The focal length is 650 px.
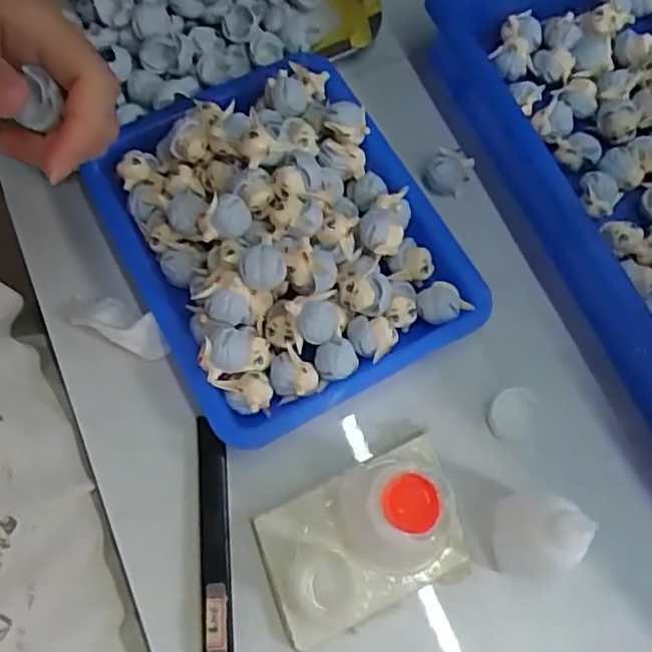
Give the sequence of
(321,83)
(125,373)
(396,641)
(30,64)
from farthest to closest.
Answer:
1. (321,83)
2. (125,373)
3. (396,641)
4. (30,64)

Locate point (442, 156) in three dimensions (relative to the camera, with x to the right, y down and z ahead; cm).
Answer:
(7.3, -10.6, 40.7)

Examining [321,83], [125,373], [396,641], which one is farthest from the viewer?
[321,83]

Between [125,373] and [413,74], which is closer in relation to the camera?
[125,373]

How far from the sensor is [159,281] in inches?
15.05

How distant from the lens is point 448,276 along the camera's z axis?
0.377m

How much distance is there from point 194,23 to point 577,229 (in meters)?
0.272

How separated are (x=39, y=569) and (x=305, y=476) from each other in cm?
13.6

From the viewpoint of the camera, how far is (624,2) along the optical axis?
1.496 ft

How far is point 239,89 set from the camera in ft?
1.335

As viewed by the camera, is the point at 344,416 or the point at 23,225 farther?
the point at 23,225

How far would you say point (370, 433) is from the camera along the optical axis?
364 millimetres

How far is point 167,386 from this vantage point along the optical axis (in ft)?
1.215

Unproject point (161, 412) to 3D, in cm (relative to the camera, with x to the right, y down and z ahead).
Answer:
(-9.2, 4.9, 36.7)

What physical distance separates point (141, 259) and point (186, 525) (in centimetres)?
15.4

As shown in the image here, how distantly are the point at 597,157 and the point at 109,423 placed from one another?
339 mm

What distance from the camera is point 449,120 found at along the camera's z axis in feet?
1.415

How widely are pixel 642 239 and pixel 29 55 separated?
0.337 metres

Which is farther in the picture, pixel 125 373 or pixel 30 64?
pixel 125 373

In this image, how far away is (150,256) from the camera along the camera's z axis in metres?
0.384

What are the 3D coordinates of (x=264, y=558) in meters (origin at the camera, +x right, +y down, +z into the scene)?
(-0.032, 0.121, 0.340)

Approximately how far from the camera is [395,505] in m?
0.291

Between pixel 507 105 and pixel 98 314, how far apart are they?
262mm
